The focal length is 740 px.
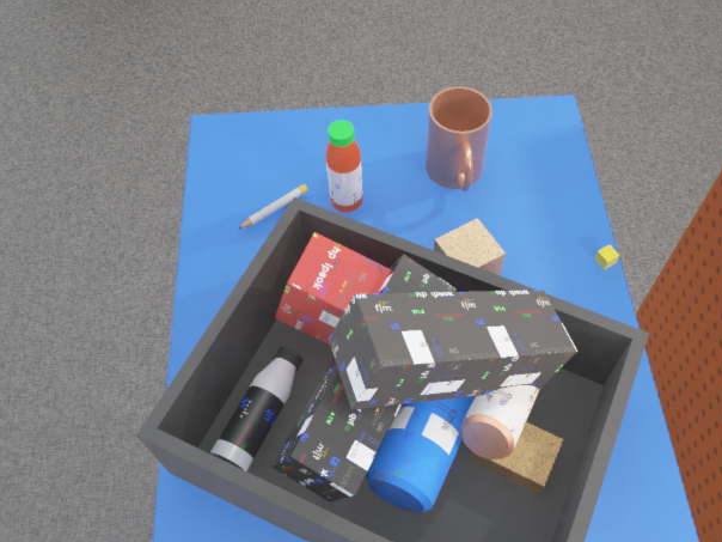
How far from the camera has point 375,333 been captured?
607 mm

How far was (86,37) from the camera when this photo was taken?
2461 millimetres

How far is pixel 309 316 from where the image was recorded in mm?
750

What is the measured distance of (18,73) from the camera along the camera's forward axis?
238.2 cm

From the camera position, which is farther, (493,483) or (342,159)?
(342,159)

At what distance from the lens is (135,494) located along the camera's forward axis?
1.672m

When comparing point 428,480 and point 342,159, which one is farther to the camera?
point 342,159

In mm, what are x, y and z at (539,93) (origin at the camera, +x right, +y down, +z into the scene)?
(555, -549, 2273)

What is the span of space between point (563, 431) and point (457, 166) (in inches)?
13.78

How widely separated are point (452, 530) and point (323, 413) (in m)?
0.213

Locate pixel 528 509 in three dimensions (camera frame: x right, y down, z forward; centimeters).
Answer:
(17.2, 24.4, 75.1)

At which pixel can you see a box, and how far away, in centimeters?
(446, 345), 62.7 centimeters

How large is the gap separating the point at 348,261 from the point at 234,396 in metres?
0.218

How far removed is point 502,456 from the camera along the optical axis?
67.9 centimetres

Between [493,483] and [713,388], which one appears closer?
[493,483]

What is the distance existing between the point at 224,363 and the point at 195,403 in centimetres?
5.3

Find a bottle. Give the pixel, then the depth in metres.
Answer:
(343, 168), 0.881 metres

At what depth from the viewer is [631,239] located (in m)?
1.981

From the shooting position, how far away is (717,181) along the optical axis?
125.6 cm

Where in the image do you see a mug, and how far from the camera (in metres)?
(453,144), 0.898 metres
